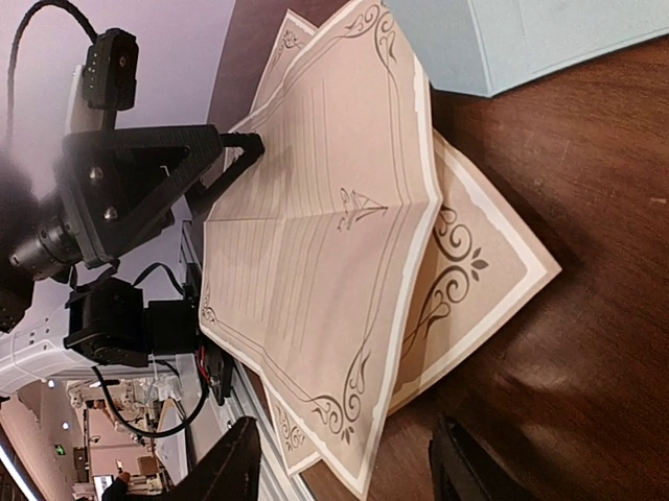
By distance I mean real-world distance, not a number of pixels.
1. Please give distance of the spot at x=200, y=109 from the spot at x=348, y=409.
46.3cm
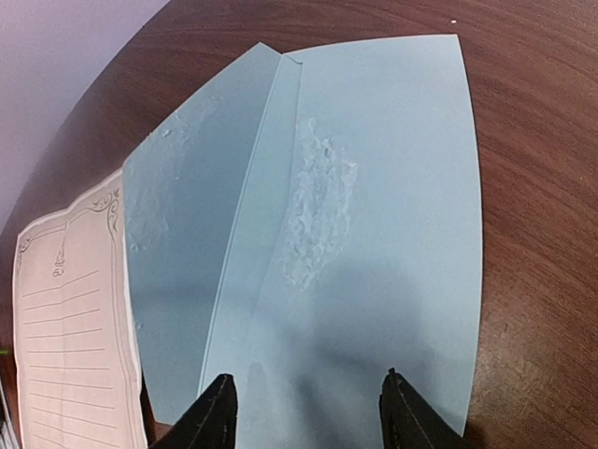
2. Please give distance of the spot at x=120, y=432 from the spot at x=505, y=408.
18.8cm
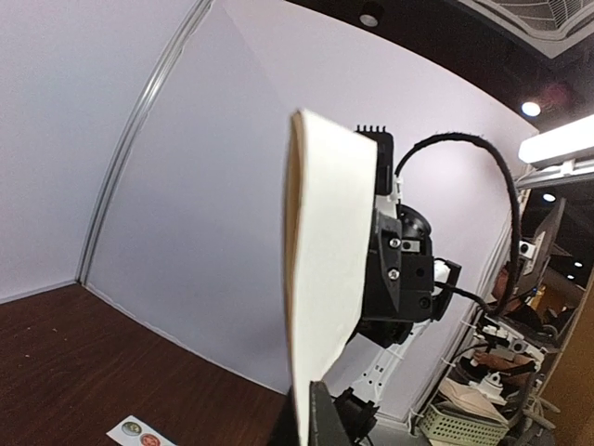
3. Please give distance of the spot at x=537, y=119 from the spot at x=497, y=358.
195.4cm
